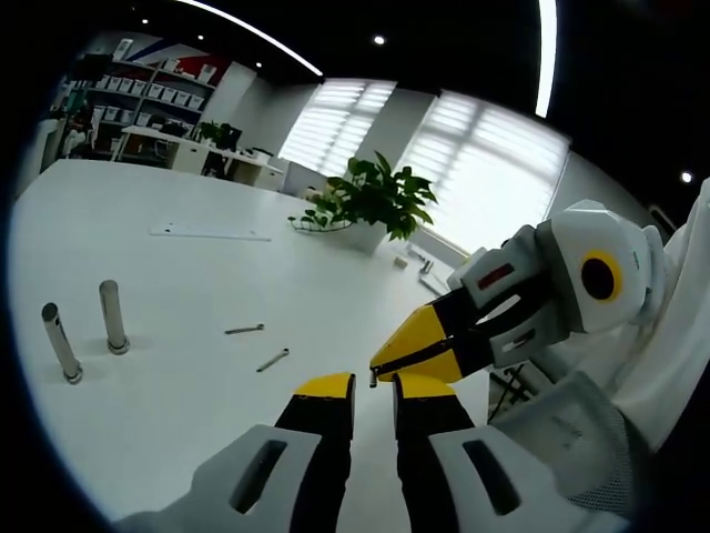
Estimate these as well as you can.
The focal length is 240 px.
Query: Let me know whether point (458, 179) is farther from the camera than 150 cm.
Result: yes
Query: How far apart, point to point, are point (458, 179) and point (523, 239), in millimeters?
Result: 2474
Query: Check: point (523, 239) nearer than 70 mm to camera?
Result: no
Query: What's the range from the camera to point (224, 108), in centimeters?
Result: 318.8
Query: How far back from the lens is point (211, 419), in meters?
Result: 0.126
